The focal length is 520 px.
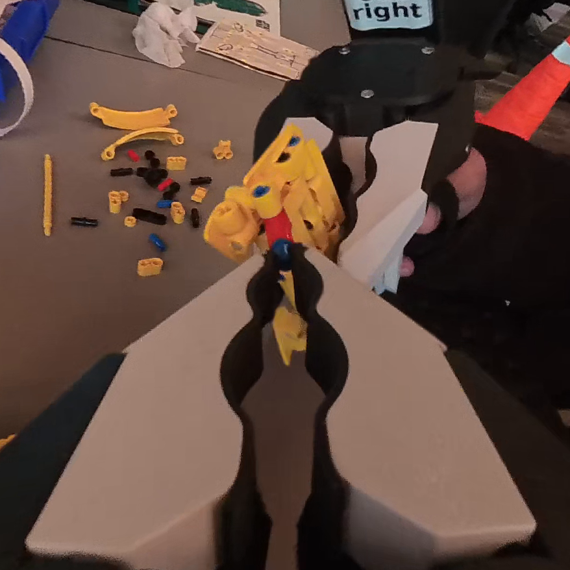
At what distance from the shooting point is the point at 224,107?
51.9 centimetres

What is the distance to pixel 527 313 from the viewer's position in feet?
1.285

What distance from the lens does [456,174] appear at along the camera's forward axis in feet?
0.851

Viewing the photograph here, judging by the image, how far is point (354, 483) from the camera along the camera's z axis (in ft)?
0.231

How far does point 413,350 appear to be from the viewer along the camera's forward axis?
96 millimetres

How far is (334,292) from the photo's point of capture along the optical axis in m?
0.113

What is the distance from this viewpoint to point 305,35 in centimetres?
73.1

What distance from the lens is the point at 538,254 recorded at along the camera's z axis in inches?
14.23

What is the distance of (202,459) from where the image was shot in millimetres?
74
